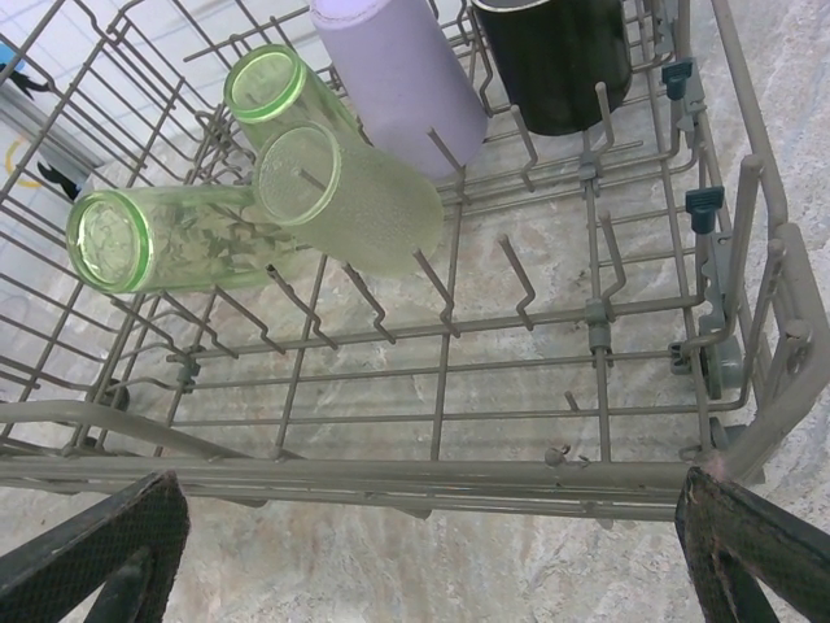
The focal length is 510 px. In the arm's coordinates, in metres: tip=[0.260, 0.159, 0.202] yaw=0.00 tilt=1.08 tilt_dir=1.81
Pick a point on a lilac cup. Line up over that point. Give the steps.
Lilac cup: at (396, 65)
Spot straight below the gripper: (596, 584)
Gap right in the image ≈ -0.045 m
Gap up in the image ≈ 0.255 m
Image right, in the arm's axes = (cos(yaw), sin(yaw)) = (cos(0.00), sin(0.00)) = (1.000, 0.000)
Image up, in the arm's axes = (-sin(yaw), cos(yaw)) = (0.000, 1.000)
Move = gap right * image right + gap up * image up = -0.045 * (1.000, 0.000) + 0.255 * (0.000, 1.000) = (-0.045, 0.255) m
New position = tip + move = (0.260, 0.159) + (-0.045, 0.255) = (0.215, 0.414) m
Distance to move = sqrt((-0.045)^2 + 0.255^2) = 0.259 m
Lined up before moving (within 0.02 m)? 0.259 >= 0.02, so no
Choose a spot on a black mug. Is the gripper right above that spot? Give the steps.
Black mug: at (558, 59)
Spot straight below the gripper: (596, 584)
Gap right in the image ≈ 0.041 m, after correcting for the viewing angle (in raw pixels, the point is left of the landing spot)
Gap up in the image ≈ 0.254 m
Image right, in the arm's axes = (cos(yaw), sin(yaw)) = (cos(0.00), sin(0.00)) = (1.000, 0.000)
Image up, in the arm's axes = (-sin(yaw), cos(yaw)) = (0.000, 1.000)
Move = gap right * image right + gap up * image up = 0.041 * (1.000, 0.000) + 0.254 * (0.000, 1.000) = (0.041, 0.254) m
New position = tip + move = (0.260, 0.159) + (0.041, 0.254) = (0.301, 0.413) m
Distance to move = sqrt(0.041^2 + 0.254^2) = 0.257 m
Lined up (within 0.02 m)? 0.257 >= 0.02, so no
